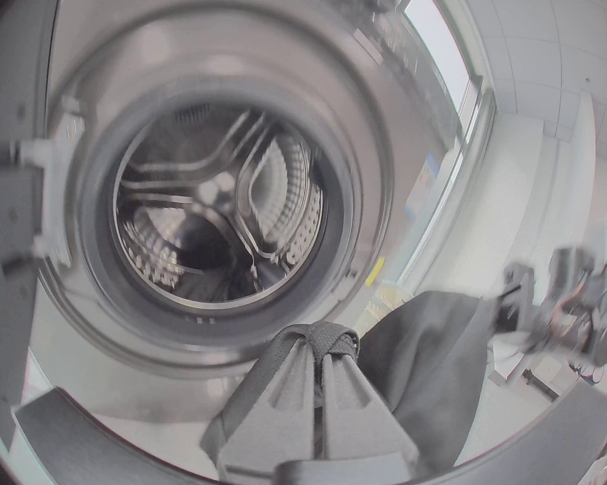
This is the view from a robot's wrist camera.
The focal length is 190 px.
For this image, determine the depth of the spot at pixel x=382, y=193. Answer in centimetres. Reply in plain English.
The range from the camera to the spot at pixel x=382, y=193 is 26.0 cm.
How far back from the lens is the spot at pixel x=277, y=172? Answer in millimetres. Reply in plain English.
The distance between the lens and the spot at pixel x=277, y=172 is 485 mm.
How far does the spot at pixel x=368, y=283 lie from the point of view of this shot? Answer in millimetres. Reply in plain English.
The z-distance from the camera to the spot at pixel x=368, y=283 is 329 mm.
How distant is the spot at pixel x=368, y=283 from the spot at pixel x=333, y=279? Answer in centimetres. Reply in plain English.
The estimated distance from the spot at pixel x=368, y=283 to the spot at pixel x=333, y=279 is 8.5 cm.
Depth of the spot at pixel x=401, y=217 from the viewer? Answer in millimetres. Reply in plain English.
The camera sees the spot at pixel x=401, y=217 at a depth of 296 mm.
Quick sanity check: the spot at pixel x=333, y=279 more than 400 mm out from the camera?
No.
